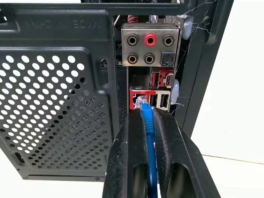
Prompt: Give me the range from the camera to the port @ (x=135, y=98). (in mm) Reply in plain English.
Response: From the viewpoint of this photo, the port @ (x=135, y=98) is 130 mm away.

Prompt: From this vantage point, how far off is the spot at (x=8, y=74)? (in mm) Reply in plain English.
Response: The depth of the spot at (x=8, y=74) is 116 mm.

Prompt: Identify whichever of the spot at (x=190, y=62) and the spot at (x=101, y=129) lies farther from the camera. Reply in plain English.
Response: Between the spot at (x=190, y=62) and the spot at (x=101, y=129), the greater distance from the camera belongs to the spot at (x=101, y=129).

Prompt: The spot at (x=22, y=91) or the spot at (x=131, y=34), which one's closer? Reply in plain English.
Response: Comparing how far the spot at (x=131, y=34) and the spot at (x=22, y=91) are from the camera, the nearer is the spot at (x=131, y=34).

Prompt: Is the spot at (x=144, y=8) in excess of 200 mm from the lens? Write 1 for yes and 0 for no.
Response: 0

Prompt: Estimate the distance that separates the spot at (x=22, y=91) and the port @ (x=135, y=98). (in mm) Reply in plain English.
Response: The Euclidean distance from the spot at (x=22, y=91) to the port @ (x=135, y=98) measures 88 mm.

